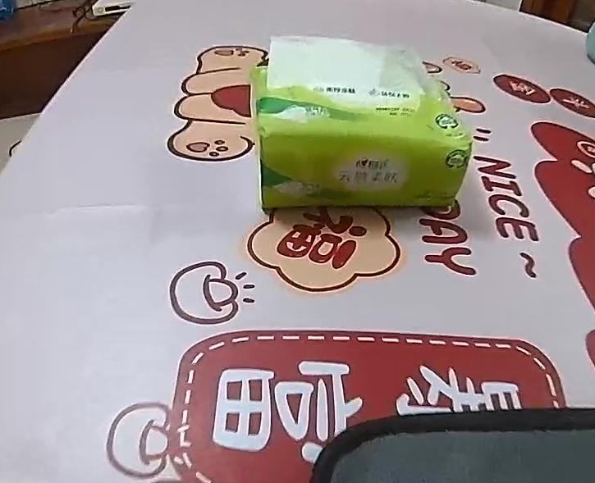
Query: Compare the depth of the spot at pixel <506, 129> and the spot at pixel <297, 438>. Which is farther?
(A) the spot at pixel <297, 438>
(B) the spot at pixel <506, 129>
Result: (B)
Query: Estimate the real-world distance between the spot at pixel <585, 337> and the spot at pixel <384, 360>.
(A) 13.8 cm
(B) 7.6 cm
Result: (A)
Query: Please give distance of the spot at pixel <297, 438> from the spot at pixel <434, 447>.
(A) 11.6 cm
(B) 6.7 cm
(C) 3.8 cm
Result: (B)
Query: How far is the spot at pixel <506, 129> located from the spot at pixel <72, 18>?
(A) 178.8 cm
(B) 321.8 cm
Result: (A)
